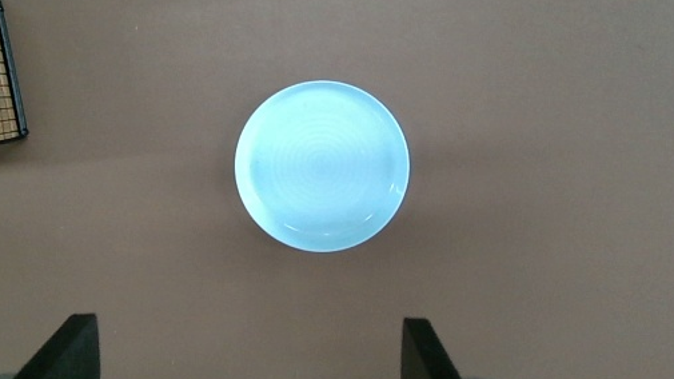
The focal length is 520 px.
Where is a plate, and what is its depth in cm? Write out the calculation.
Location: (320, 166)
Edge pixels: (235, 166), (409, 166)
Span in the image = 409 - 235 = 174 px
Actual span ≈ 18.4 cm
Depth = focal length · actual span / span in the image = 520 · 18.4 / 174 = 55.0 cm
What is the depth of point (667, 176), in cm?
54.5
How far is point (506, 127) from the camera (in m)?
0.55
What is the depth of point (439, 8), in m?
0.54
